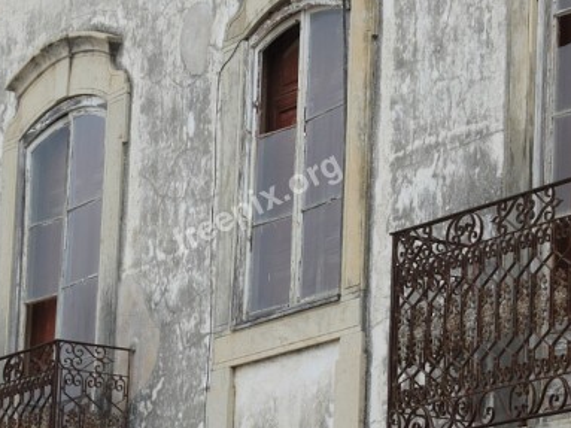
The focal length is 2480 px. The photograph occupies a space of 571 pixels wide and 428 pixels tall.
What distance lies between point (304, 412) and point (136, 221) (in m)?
2.14

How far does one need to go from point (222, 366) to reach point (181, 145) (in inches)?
56.1

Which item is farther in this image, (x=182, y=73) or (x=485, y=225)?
(x=182, y=73)

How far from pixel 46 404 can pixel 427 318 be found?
126 inches

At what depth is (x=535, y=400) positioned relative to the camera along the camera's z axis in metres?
9.92

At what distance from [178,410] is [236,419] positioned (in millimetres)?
526

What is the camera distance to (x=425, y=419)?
1046 centimetres

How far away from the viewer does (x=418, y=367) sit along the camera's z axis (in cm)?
1053

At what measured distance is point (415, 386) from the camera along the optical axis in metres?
10.5

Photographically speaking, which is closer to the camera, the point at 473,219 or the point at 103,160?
the point at 473,219

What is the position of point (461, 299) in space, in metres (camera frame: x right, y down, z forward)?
(0.74, 0.36, 10.43)

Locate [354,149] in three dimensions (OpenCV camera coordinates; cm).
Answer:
(33, -31, 1198)

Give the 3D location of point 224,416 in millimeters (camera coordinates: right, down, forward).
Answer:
(-311, 1031, 12603)

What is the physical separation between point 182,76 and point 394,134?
2.12m

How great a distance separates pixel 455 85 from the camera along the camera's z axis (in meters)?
11.5

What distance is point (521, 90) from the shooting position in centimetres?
1095

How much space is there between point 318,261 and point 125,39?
255cm

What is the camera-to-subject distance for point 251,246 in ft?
41.9

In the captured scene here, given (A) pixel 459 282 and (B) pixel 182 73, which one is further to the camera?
(B) pixel 182 73

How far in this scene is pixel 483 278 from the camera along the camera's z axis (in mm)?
10448

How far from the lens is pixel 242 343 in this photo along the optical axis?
1252cm
